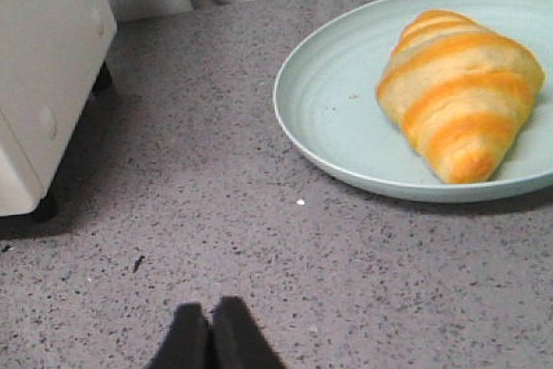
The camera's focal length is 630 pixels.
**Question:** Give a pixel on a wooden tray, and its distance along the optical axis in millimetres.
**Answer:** I don't see any wooden tray in this image.

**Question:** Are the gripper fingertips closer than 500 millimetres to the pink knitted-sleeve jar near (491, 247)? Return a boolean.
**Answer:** I can't spot any pink knitted-sleeve jar.

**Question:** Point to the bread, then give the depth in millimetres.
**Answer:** (459, 92), 315 millimetres

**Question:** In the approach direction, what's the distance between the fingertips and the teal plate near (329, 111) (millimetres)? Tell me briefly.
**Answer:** Approx. 284 millimetres.

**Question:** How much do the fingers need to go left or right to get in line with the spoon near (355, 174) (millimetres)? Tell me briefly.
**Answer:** I can't tell, because I don't see any spoon.

